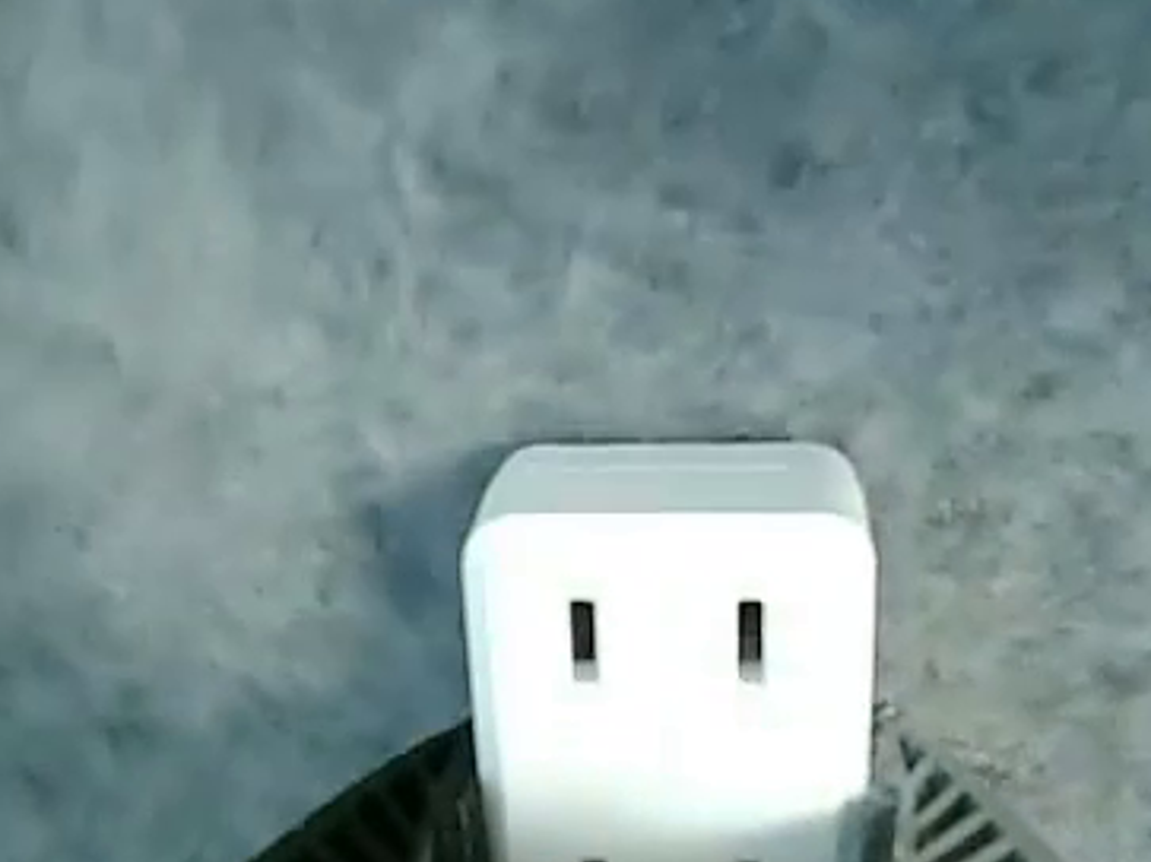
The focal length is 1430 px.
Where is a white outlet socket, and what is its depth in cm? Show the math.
Location: (673, 720)
Opposite edges: (480, 773), (870, 767)
Span in pixels = sqrt((870 - 480)**2 + (773 - 767)**2) = 390 px
Physical span ~ 3.3 cm
Distance from the camera = focal length * physical span / span in pixels = 1430 * 3.3 / 390 = 12.1 cm
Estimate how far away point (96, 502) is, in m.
0.138
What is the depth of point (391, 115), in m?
0.122
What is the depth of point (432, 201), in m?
0.125
